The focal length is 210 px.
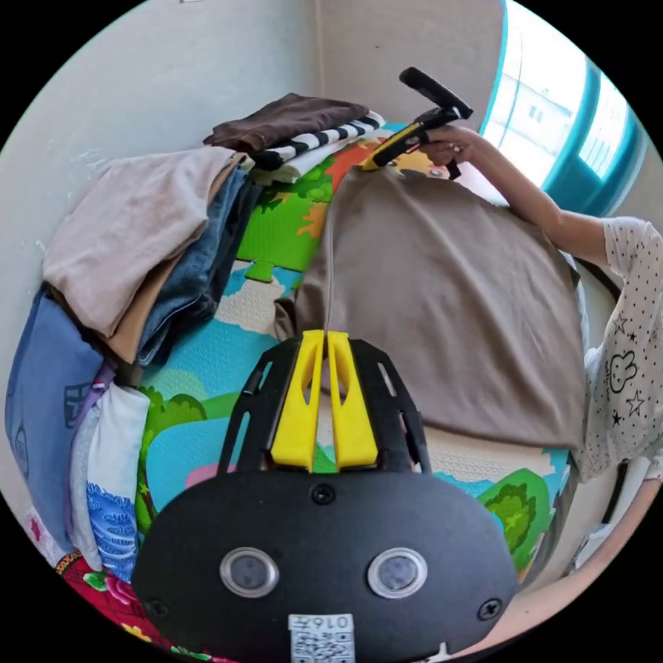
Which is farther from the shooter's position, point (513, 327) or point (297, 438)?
point (513, 327)

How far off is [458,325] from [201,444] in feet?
1.189

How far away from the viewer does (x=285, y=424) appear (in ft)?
0.233

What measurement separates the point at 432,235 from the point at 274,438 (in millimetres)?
334

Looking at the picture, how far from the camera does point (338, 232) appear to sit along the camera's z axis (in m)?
0.302

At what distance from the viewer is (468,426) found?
8.08 inches

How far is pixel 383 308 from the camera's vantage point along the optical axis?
10.07 inches

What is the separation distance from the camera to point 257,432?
6.6 centimetres

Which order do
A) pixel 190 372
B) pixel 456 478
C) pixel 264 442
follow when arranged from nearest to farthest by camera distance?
1. pixel 264 442
2. pixel 456 478
3. pixel 190 372

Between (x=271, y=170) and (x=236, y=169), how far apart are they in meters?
0.106

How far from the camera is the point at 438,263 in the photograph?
0.878ft

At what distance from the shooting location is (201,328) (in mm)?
270

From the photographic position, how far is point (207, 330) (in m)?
0.268

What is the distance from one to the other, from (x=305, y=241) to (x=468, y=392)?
1.038 feet

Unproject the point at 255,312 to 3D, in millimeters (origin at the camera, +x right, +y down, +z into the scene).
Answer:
(-103, -25, 274)

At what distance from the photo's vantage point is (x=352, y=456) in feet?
0.199

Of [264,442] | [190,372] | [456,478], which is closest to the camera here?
[264,442]

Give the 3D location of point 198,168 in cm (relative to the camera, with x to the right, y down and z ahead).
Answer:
(-18.2, -22.4, 20.0)

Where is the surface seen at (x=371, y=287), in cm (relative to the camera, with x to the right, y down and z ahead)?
(5.2, -5.8, 26.6)

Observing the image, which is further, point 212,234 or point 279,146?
point 279,146

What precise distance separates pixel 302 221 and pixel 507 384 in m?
0.399

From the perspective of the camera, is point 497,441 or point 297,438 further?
point 497,441

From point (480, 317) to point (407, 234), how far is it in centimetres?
16.2
